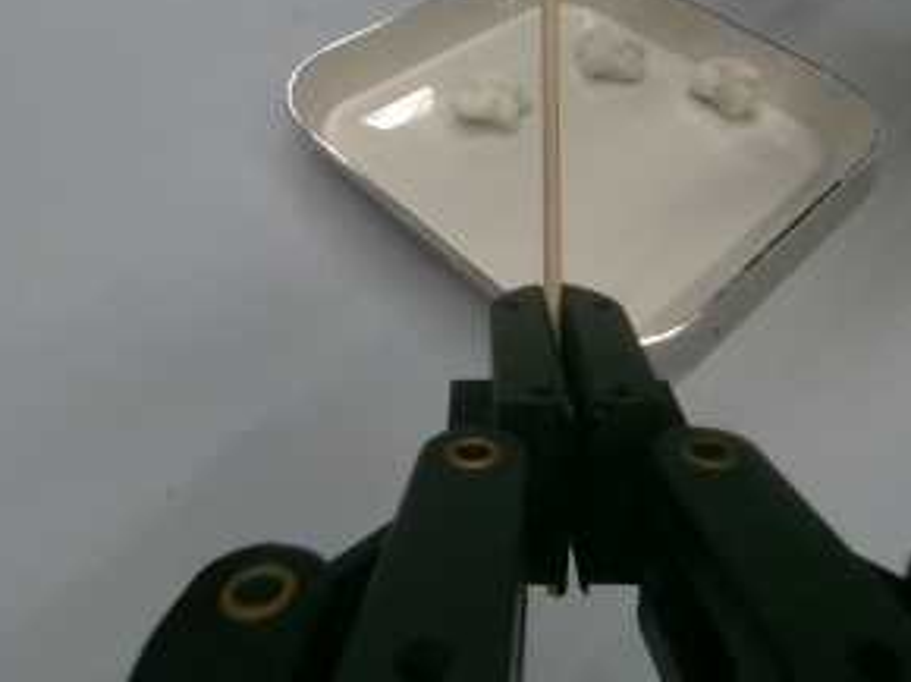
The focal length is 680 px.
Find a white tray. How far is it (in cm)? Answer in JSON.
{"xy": [695, 187], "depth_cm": 21.8}
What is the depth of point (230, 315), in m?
0.18
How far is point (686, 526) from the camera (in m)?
0.06
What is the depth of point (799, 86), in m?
0.24
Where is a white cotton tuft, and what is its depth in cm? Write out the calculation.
Location: (724, 83)
Opposite edges: (692, 88), (755, 88)
Size in the image = 755 - 692 = 63 px
Real size ≈ 2.1 cm
Distance from the camera = focal length · real size / size in the image = 680 · 2.1 / 63 = 22.7 cm
